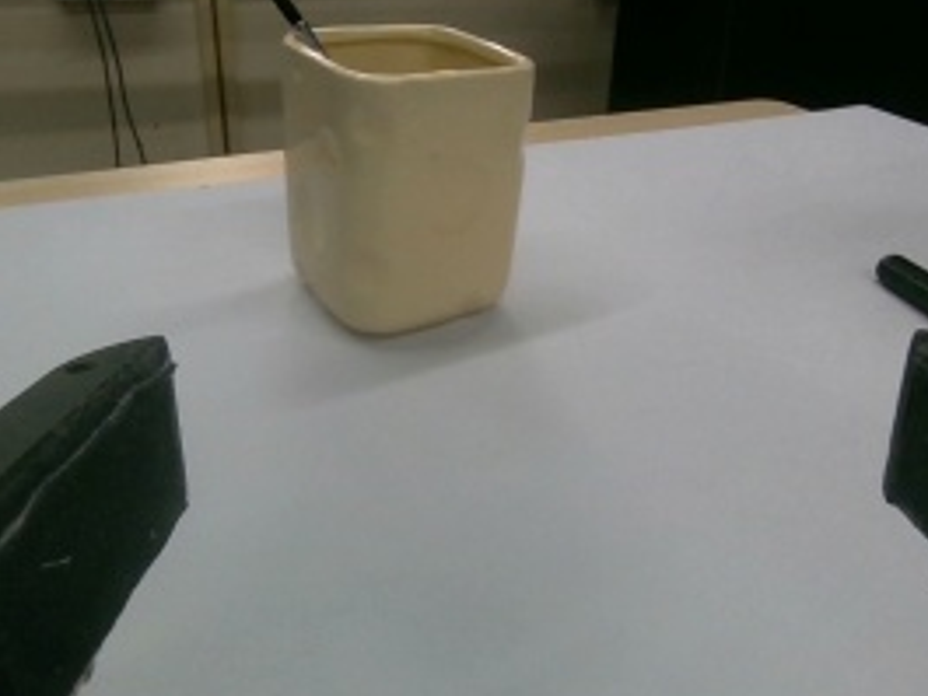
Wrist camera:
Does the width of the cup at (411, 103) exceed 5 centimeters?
yes

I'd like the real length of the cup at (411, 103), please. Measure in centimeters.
approx. 13.3 centimeters

